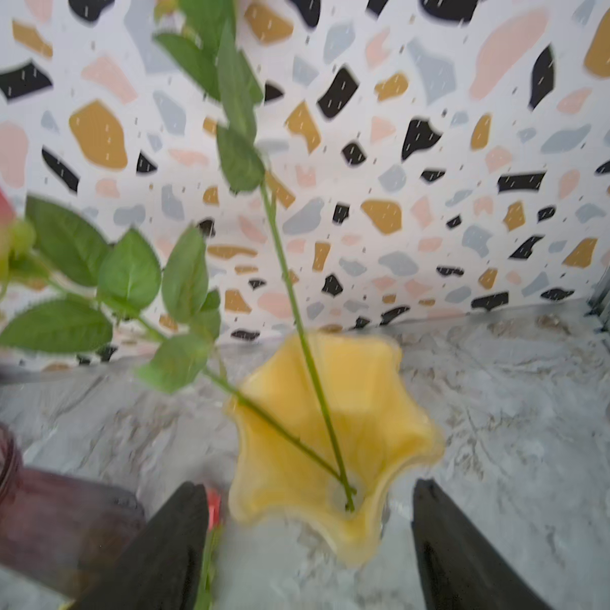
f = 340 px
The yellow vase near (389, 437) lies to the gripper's right.
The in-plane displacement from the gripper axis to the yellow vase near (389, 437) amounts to 0.056 m right and 0.101 m down.
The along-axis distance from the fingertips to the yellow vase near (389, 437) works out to 0.117 m.
